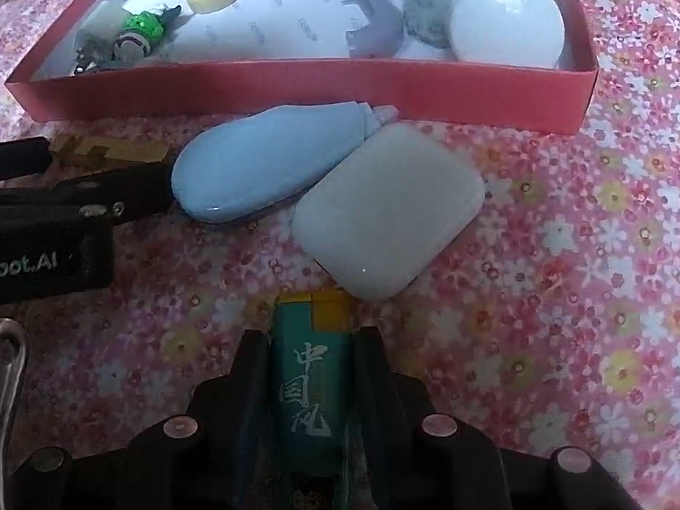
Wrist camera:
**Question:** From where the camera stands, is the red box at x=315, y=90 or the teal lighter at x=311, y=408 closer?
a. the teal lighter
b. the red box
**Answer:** a.

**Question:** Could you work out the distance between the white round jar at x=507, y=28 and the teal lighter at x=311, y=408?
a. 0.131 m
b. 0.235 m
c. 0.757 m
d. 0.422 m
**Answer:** a.

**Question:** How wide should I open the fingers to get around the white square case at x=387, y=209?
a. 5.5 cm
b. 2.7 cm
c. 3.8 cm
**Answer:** a.

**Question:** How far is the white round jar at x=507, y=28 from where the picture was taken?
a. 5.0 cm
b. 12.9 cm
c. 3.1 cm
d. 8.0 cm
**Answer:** b.

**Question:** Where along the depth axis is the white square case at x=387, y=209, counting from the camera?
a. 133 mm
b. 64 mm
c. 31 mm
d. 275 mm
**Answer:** a.

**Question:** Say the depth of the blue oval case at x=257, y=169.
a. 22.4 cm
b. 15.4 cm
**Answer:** b.

